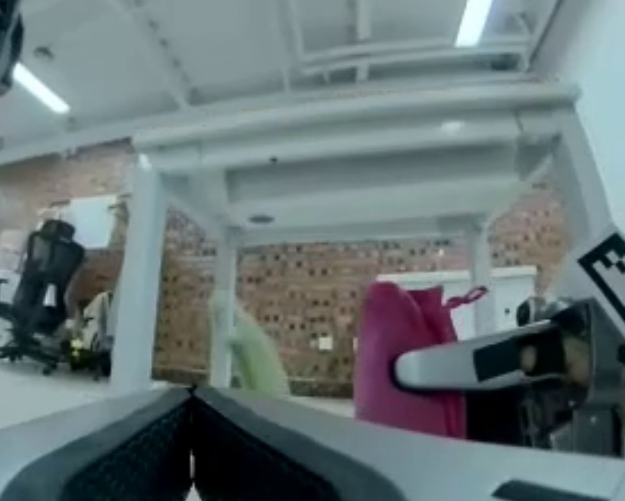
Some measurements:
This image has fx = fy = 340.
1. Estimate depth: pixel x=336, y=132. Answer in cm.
56.1
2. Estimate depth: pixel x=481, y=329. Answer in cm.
96.7
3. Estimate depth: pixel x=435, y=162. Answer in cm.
59.0
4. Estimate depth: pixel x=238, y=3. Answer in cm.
234.1
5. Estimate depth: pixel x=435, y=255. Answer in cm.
274.4
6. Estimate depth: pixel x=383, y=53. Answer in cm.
276.7
